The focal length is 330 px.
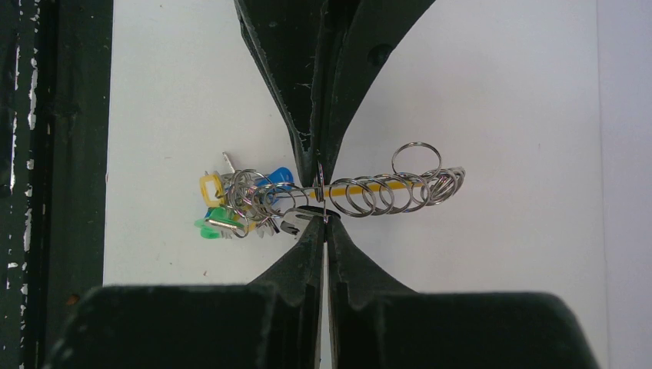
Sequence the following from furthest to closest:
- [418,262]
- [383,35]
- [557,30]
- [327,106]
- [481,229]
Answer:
[557,30], [481,229], [418,262], [327,106], [383,35]

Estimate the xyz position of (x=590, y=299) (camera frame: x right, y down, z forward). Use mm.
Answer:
(415, 182, 519)

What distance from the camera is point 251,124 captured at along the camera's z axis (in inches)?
11.24

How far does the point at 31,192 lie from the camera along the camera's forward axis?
21.6 centimetres

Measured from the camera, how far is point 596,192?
0.538 metres

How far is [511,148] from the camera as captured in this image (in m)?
0.443

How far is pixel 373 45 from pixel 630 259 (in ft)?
2.251

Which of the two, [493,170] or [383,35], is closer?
[383,35]

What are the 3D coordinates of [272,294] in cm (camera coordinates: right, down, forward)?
(-0.6, 1.1, 3.4)

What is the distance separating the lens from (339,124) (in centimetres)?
12.5

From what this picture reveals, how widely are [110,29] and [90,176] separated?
0.111 metres

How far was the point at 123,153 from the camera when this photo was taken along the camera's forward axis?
0.241 meters

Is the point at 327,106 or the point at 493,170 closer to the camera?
the point at 327,106

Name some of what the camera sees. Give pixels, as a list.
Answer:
- small key (302, 219)

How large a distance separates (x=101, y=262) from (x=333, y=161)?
0.209m

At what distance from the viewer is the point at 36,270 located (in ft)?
0.723

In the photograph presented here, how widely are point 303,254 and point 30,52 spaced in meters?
0.249

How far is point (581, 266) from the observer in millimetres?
511
